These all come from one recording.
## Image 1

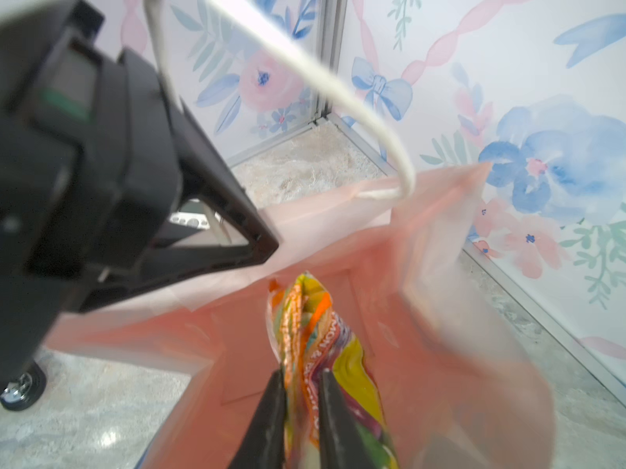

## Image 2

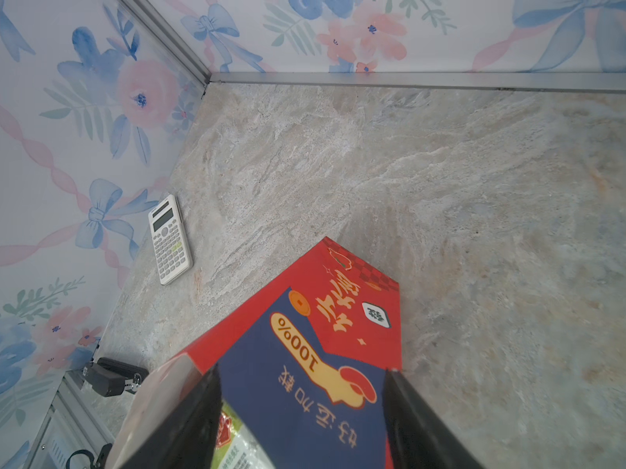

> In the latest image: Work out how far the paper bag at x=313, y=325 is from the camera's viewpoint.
Roughly 17.5 cm.
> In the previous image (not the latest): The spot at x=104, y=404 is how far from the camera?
I'd estimate 30.3 cm.
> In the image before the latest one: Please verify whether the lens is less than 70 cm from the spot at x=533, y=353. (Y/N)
Y.
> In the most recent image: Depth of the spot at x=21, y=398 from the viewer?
About 51.3 cm from the camera.
